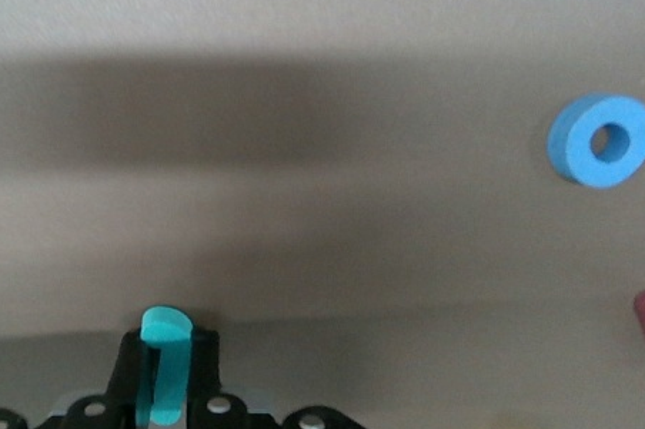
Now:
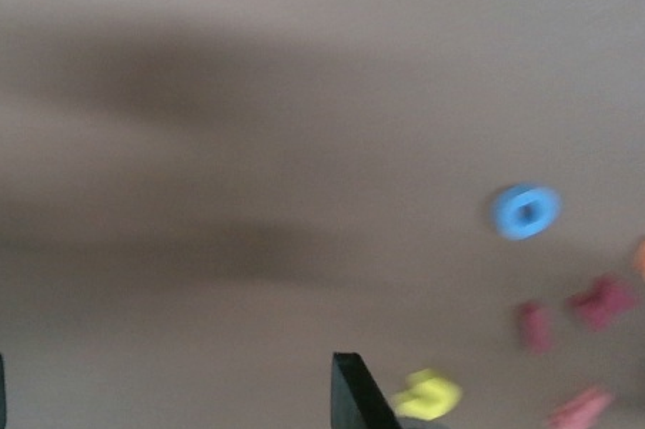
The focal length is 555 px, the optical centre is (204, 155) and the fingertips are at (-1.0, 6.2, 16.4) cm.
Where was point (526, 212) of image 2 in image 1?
[606, 139]
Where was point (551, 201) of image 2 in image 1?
[637, 117]
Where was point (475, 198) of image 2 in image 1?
[522, 134]
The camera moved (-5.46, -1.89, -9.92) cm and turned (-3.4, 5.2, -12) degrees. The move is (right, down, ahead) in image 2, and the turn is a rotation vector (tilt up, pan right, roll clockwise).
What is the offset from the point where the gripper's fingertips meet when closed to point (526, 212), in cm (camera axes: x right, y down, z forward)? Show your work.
Match in image 1: (606, 139)
Lens distortion: small
Without the rotation = (606, 139) rotated by (3.4, -5.2, 12) degrees = (532, 182)
Parallax in y = 182 - 212 = -30 px
Pixels from centre = 182 - 155 = 27 px
Depth = (focal length * move down - pixels from centre * move ahead) / parallax = (555 * (-1.89) - 27 * (-9.92)) / (-30) = (-1048.95 - (-267.84)) / (-30) = -781.11 / (-30) = 26.0 cm
Right of the camera ≈ 15.2 cm
Down from the camera ≈ 2.7 cm
From the fingertips = (right, down, depth) - fingertips = (15.2, 2.7, 26.0) - (-1.0, 6.2, 16.4) = (16.2, -3.5, 9.6) cm
Is that point where the fingertips would close? no
